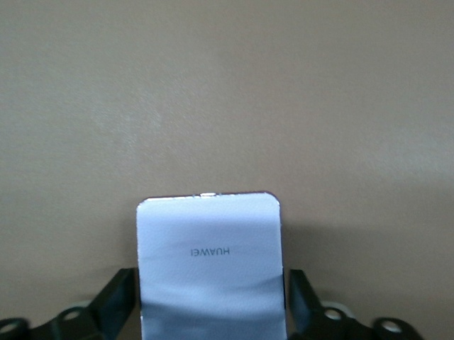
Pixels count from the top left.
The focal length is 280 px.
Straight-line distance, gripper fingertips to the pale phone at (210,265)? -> 38 millimeters.
